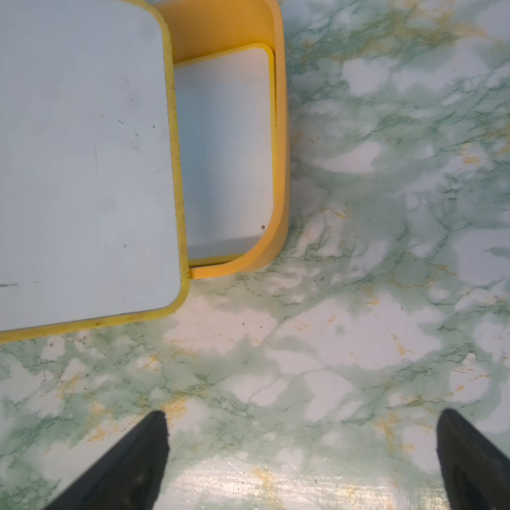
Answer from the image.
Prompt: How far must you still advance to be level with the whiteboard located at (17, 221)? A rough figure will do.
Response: The approach-axis offset between the TCP and the whiteboard located at (17, 221) is 0.11 m.

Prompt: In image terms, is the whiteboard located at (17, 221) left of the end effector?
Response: Yes.

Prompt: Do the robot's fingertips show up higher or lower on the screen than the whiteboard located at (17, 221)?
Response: The robot's fingertips are lower in the image.

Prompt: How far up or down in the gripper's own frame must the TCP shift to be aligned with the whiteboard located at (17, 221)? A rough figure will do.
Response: The up/down offset of the whiteboard located at (17, 221) from the tool axis, in the gripper's frame, is 0.03 m up.

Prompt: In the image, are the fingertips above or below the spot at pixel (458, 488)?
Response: The fingertips appear above the spot at pixel (458, 488) in the image.

